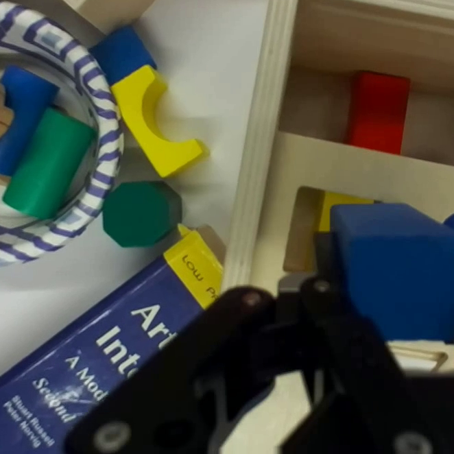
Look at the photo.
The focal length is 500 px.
If the image were flipped so that left becomes right, which side of the green cylinder at (64, 136) would the red block at (381, 91) be on, right or left?
=> Left.
If something were placed exactly halfway between the green block at (143, 204) and the green cylinder at (64, 136), would it appear to the left of the green block at (143, 204)?
=> Yes.
If the arm must grab whichever item is horizontally nearer the left edge of the image, which does it take, the green block at (143, 204) or the red block at (381, 91)?
=> The green block.
